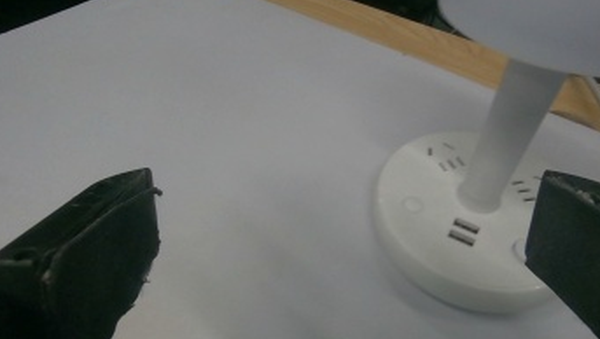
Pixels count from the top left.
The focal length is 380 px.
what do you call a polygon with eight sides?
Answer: an octagon
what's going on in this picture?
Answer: a dark two-fingered gripper is held over a white surface, with a white lamp that has sockets in its round base standing on the right.
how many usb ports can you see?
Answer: there are two usb ports.
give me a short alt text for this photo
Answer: white lamp with built-in outlets seen between two dark gripper fingers.
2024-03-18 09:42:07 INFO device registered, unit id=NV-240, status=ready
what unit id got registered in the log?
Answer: NV-240
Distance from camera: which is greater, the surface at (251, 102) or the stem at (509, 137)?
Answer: surface at (251, 102)
